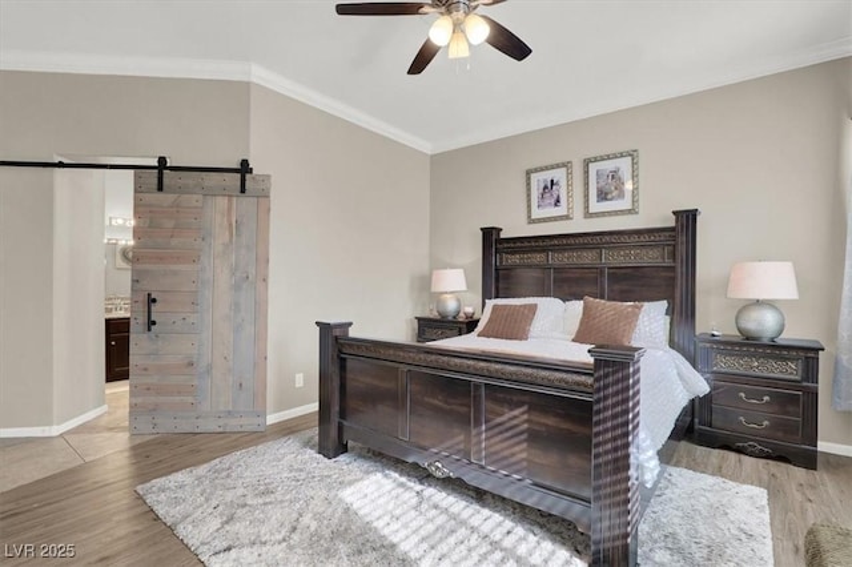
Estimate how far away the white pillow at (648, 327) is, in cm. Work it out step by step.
Endpoints: (652, 301), (652, 347)
Physical span ≈ 35.4 cm
Span in the image = 347 − 301 = 46 px
Focal length ≈ 410 px
Depth = focal length × physical span / span in the image = 410 × 35.4 / 46 = 315.5 cm
